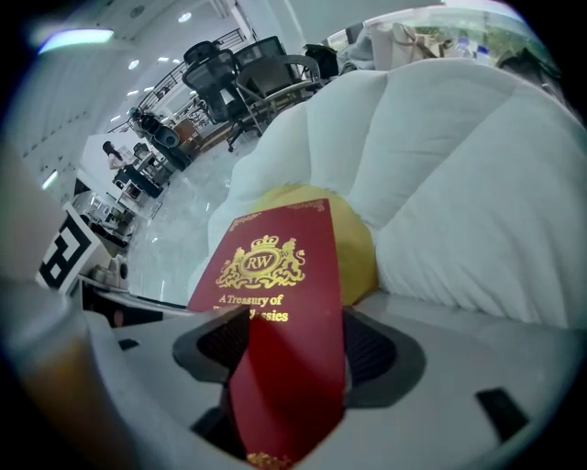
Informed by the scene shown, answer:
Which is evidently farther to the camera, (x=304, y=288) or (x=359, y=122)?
(x=359, y=122)

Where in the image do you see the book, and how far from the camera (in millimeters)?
(275, 303), 99 millimeters

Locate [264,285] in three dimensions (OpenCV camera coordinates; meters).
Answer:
(-0.024, 0.039, 0.108)

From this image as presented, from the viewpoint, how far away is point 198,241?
78.0 centimetres

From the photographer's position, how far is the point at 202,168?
1.526m

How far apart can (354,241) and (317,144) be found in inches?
10.63

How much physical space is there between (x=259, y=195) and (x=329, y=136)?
25.5 cm

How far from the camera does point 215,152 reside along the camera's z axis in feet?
5.450

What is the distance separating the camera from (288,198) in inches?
14.31

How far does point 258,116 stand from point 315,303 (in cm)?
211.8

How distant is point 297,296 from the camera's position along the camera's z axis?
98mm

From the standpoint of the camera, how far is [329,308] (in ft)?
0.284

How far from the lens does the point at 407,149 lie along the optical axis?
155 mm

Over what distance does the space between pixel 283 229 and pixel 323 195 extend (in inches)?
9.54

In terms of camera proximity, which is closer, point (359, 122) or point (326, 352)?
point (326, 352)

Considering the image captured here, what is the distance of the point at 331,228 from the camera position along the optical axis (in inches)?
4.93

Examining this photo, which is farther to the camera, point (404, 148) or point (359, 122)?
point (359, 122)

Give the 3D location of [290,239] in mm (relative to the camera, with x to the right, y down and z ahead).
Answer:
(-4, 2, 127)
